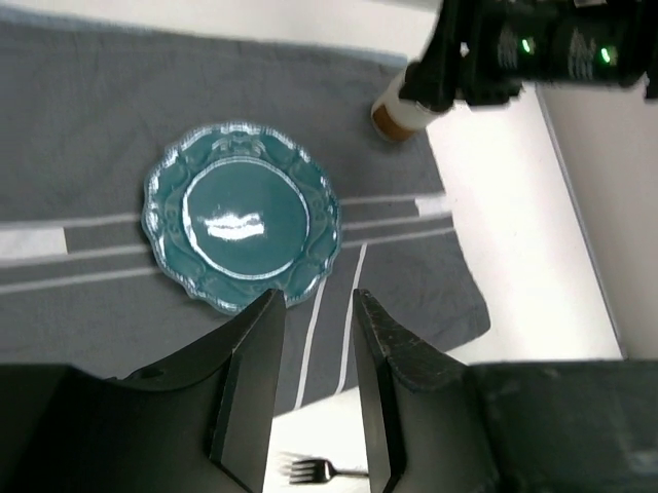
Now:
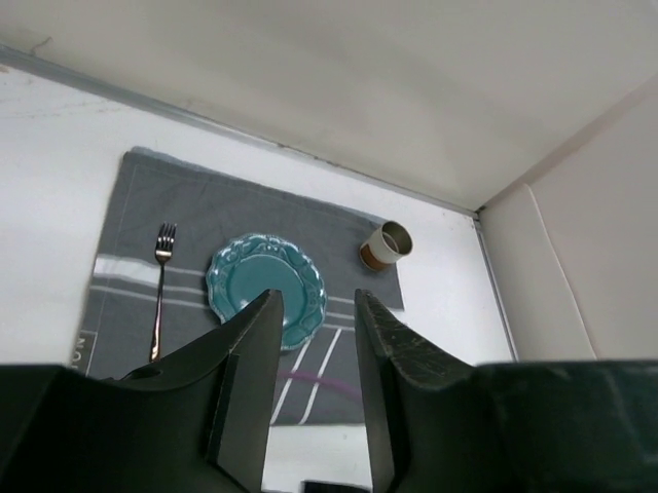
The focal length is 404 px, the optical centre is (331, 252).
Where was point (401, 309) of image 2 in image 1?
[441, 192]
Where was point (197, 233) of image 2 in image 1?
[107, 148]
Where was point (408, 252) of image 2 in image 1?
[445, 109]
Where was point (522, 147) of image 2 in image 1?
out of view
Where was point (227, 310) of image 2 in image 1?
[192, 269]
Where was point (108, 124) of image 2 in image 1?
out of view
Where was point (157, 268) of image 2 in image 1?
[55, 227]
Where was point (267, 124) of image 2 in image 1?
out of view
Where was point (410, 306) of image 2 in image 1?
[452, 185]
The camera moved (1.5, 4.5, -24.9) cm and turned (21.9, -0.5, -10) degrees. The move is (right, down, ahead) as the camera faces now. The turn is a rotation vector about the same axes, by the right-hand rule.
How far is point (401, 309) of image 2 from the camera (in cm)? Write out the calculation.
Match in image 1: (441, 192)
Lens distortion: small
Without the rotation = (441, 192) rotated by (-21.9, 0.5, 10) degrees = (443, 369)
Disparity in y = 369 - 309 = 60 px
Pixels from centre = 369 - 252 = 117 px
Depth = (focal length * move down - pixels from centre * move ahead) / disparity = (404 * 4.5 - 117 * (-24.9)) / 60 = (1818 - (-2913.3)) / 60 = 4731.3 / 60 = 78.9 cm
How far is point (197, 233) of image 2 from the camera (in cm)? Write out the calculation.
Match in image 1: (107, 148)
Lens distortion: small
Without the rotation = (107, 148) rotated by (-21.9, 0.5, 10) degrees = (128, 269)
Disparity in x = 128 - 197 = -69 px
Pixels from centre = 128 - 331 = -203 px
Depth = (focal length * move right - pixels from centre * move ahead) / disparity = (404 * 1.5 - (-203) * (-24.9)) / (-69) = (606 - 5054.7) / (-69) = -4448.7 / (-69) = 64.5 cm
